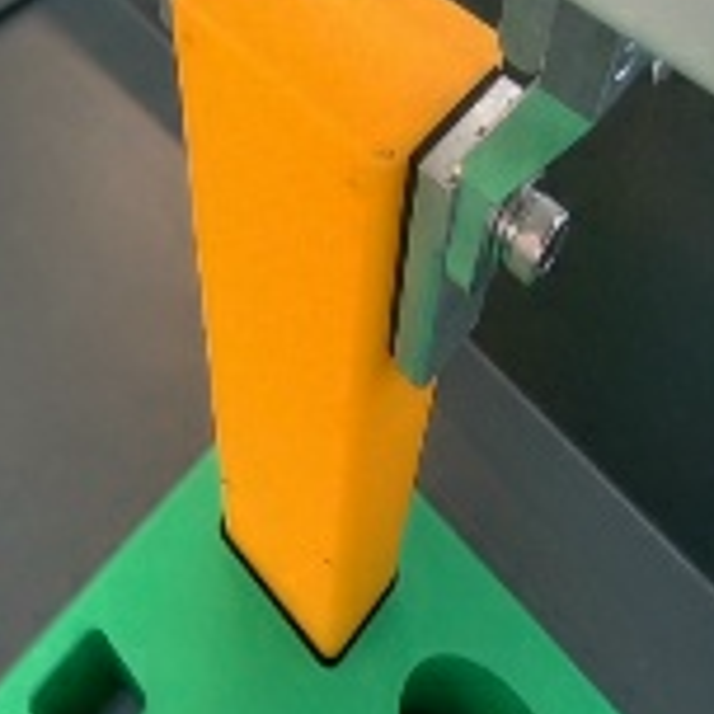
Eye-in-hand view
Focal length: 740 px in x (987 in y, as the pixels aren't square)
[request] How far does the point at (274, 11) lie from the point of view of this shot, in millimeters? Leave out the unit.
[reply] 121
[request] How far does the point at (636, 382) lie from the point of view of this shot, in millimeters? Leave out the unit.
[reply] 297
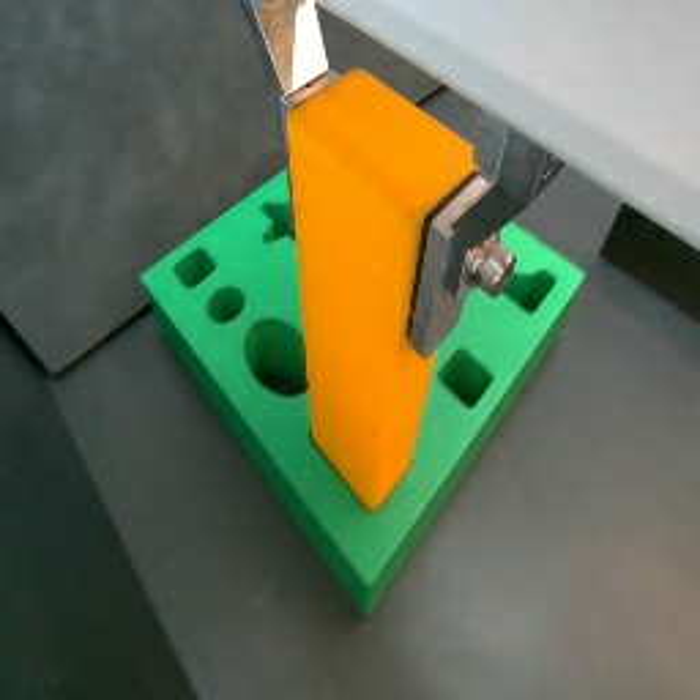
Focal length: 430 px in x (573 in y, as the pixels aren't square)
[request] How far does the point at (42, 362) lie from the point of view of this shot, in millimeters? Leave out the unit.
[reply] 320
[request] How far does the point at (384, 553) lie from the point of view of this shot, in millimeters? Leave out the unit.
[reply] 217
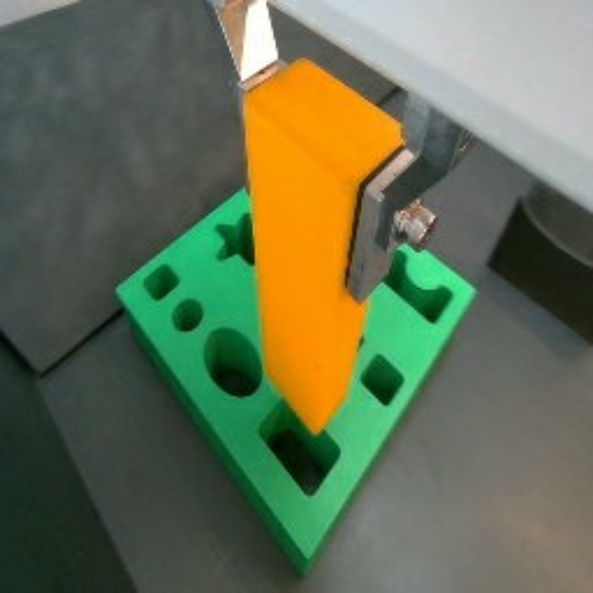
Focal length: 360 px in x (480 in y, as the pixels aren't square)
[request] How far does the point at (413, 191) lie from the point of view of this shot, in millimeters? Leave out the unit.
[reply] 106
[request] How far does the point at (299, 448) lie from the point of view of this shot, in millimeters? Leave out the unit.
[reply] 304
